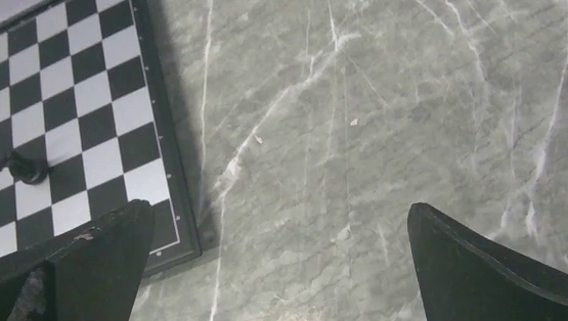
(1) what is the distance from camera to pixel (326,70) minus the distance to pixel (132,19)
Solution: Close to -55mm.
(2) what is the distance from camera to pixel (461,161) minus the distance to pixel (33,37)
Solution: Close to -143mm.
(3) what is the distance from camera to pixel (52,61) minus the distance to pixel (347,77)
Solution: Close to 76mm.
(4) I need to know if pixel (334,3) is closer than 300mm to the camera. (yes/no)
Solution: no
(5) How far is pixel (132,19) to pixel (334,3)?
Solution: 189mm or so.
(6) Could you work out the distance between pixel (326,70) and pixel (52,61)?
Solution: It comes to 268mm.
